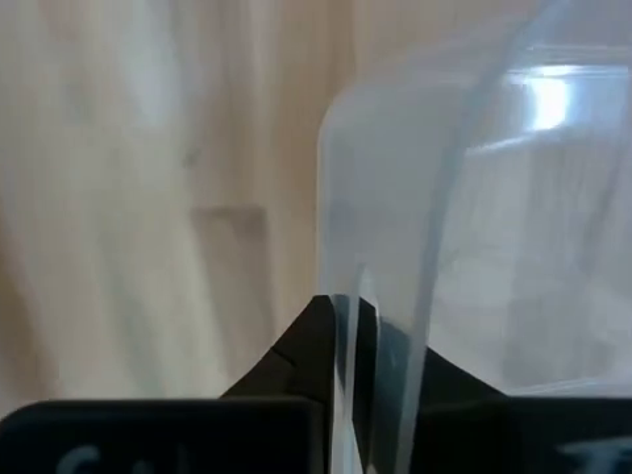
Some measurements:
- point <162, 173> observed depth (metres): 0.203
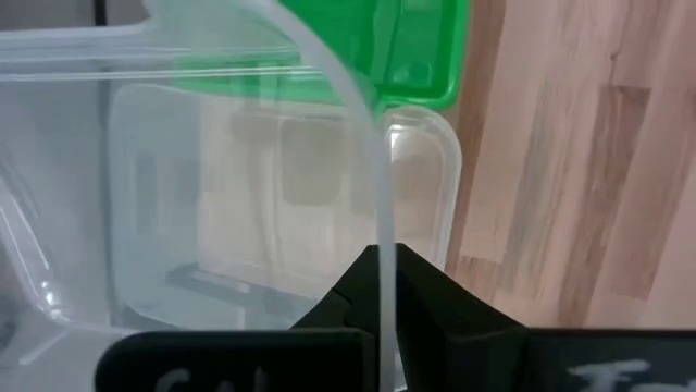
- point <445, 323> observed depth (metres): 0.060
